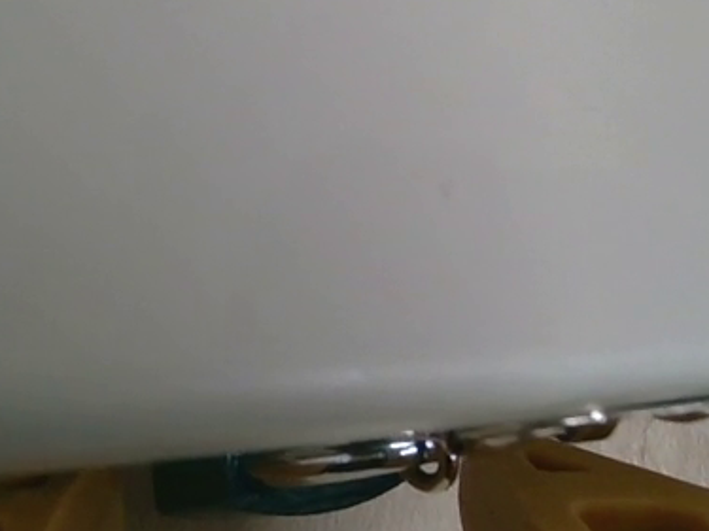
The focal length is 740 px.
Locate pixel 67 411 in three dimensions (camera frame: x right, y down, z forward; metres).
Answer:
(-0.015, 0.007, 0.037)

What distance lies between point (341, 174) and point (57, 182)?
16 millimetres

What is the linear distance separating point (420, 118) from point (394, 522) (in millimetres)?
93

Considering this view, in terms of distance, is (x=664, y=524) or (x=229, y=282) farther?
(x=664, y=524)

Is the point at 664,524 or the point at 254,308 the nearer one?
the point at 254,308

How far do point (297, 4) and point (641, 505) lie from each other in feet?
0.193

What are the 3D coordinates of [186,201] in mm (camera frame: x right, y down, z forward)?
(-9, -3, 39)

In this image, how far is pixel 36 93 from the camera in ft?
0.120

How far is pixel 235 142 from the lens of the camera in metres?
0.040

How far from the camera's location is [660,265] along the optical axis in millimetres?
50

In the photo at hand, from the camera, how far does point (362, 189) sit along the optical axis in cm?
4.3

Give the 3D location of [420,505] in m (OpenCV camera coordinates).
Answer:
(0.010, 0.039, 0.127)

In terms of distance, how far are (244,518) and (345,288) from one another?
3.14 inches

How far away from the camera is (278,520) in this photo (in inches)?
4.46

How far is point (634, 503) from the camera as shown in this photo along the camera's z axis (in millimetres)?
76

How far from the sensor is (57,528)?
2.80 inches

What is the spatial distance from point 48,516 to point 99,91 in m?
0.049

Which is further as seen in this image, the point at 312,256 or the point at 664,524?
the point at 664,524

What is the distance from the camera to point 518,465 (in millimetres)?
83

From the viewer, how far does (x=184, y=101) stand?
4.0 cm
